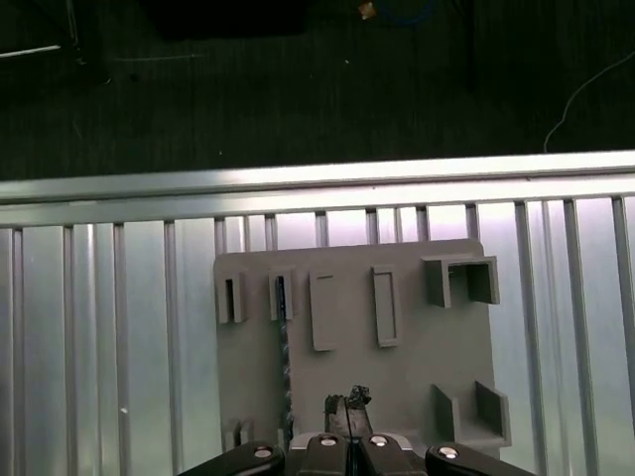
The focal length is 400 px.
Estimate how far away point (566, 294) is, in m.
0.308
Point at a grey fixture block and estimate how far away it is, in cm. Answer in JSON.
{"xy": [369, 321], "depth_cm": 29.6}
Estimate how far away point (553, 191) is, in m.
0.312
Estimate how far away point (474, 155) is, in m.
1.126
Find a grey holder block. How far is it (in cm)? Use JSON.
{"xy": [470, 412], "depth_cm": 29.0}
